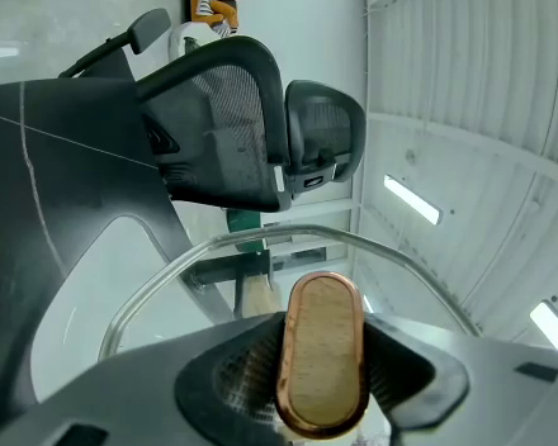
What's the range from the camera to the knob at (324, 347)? roughly 8 centimeters
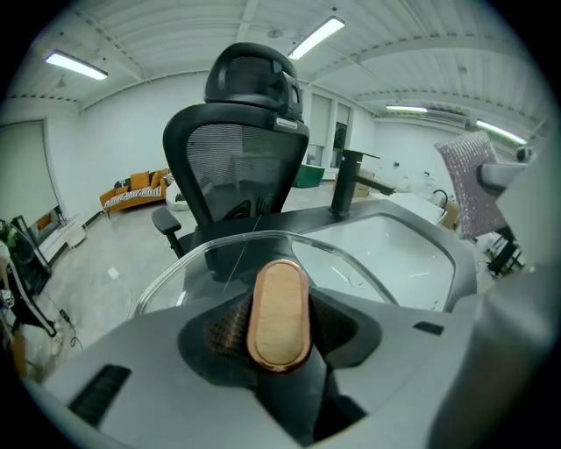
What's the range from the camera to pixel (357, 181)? roughly 30 centimeters
